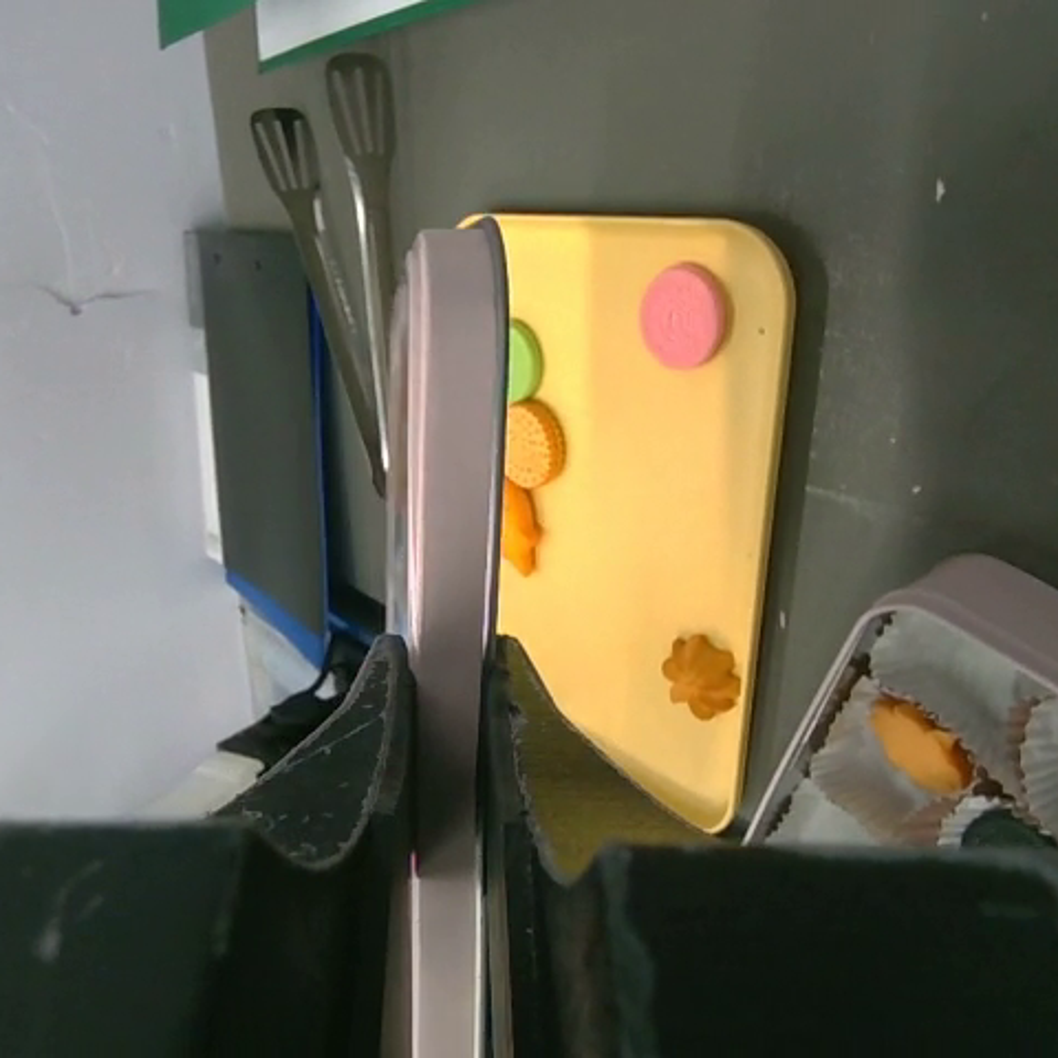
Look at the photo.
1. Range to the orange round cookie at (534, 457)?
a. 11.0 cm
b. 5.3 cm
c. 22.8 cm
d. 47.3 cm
d
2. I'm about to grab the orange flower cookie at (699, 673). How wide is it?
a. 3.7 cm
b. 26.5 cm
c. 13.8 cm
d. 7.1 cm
a
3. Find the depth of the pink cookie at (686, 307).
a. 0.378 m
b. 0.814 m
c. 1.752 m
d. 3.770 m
a
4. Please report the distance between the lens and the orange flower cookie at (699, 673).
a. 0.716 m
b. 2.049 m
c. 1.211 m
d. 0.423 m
d
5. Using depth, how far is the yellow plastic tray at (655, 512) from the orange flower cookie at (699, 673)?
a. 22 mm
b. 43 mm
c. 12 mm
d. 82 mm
d
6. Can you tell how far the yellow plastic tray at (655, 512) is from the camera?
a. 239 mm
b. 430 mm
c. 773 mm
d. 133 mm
b
